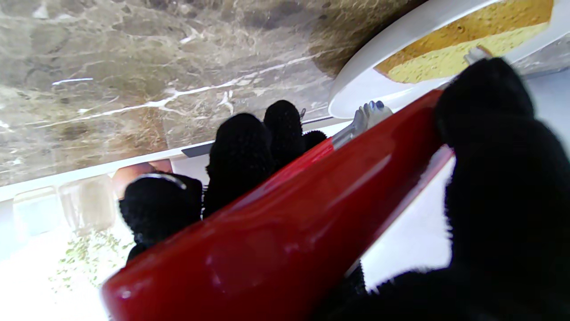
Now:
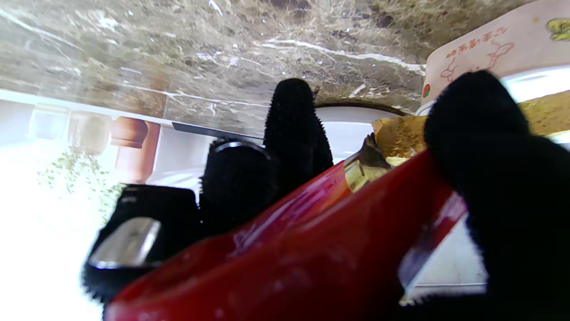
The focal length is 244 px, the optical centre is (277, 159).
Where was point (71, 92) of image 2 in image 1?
[33, 163]
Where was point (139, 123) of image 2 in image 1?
[143, 167]
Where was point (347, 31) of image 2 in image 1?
out of view
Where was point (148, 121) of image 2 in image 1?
[153, 161]
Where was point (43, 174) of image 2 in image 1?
[56, 279]
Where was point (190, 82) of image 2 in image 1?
[179, 60]
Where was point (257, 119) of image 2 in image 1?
[296, 93]
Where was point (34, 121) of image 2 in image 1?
[19, 218]
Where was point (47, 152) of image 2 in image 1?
[50, 249]
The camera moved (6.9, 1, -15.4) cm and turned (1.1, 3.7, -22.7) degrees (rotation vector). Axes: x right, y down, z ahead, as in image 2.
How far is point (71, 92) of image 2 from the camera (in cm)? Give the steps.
Same point in image 1: (33, 163)
Lens distortion: small
Corrected for the turn = (33, 163) rotated by (-1.1, -3.7, 22.7) degrees = (19, 64)
Disparity in x = 19 − 71 = -52 px
Pixels from centre = 19 − 277 = -258 px
Depth = (focal length × move right − pixels from centre × move ahead) ÷ disparity = (244 × 6.9 − (-258) × (-15.4)) ÷ (-52) = (1683.6 − 3973.2) ÷ (-52) = -2289.6 ÷ (-52) = 44.0 cm
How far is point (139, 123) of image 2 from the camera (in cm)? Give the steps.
Same point in image 1: (143, 167)
Lens distortion: small
Corrected for the turn = (143, 167) rotated by (-1.1, -3.7, 22.7) degrees = (129, 115)
Disparity in x = 129 − 139 = -10 px
Pixels from centre = 129 − 277 = -148 px
Depth = (focal length × move right − pixels from centre × move ahead) ÷ disparity = (244 × 6.9 − (-148) × (-15.4)) ÷ (-10) = (1683.6 − 2279.2) ÷ (-10) = -595.6 ÷ (-10) = 59.6 cm
